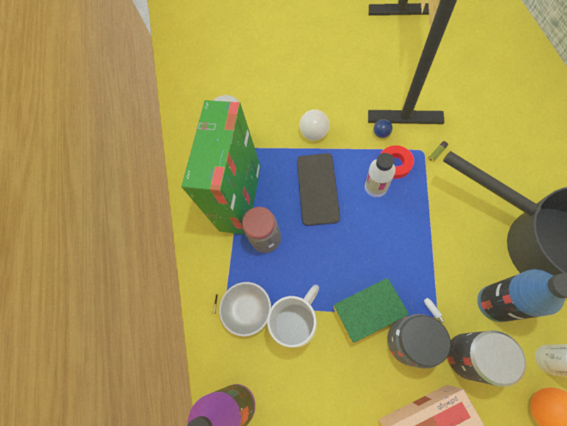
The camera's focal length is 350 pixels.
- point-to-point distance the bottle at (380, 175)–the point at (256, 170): 248 mm
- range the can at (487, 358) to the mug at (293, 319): 306 mm
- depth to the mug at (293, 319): 643 mm
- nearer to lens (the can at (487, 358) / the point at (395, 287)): the can at (487, 358)
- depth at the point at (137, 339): 739 mm
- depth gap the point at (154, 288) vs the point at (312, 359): 263 mm
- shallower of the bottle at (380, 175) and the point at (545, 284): the point at (545, 284)
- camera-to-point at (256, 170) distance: 726 mm
